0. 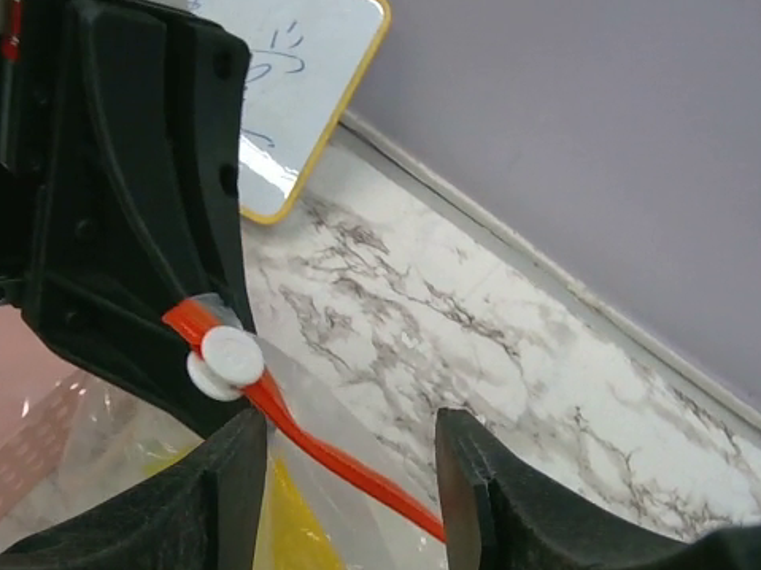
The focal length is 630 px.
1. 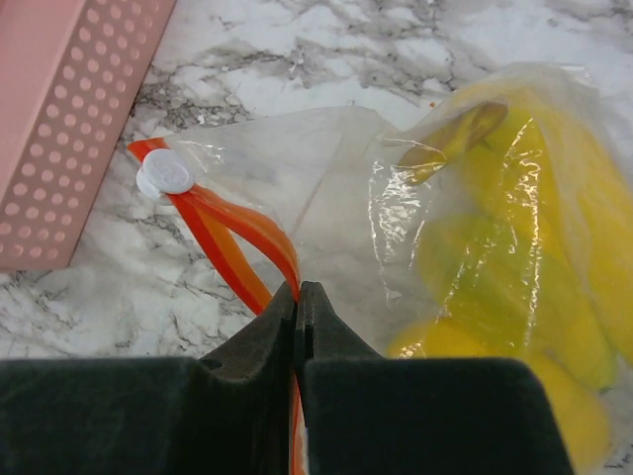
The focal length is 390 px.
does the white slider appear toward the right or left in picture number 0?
left
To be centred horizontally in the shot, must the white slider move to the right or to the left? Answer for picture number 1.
right
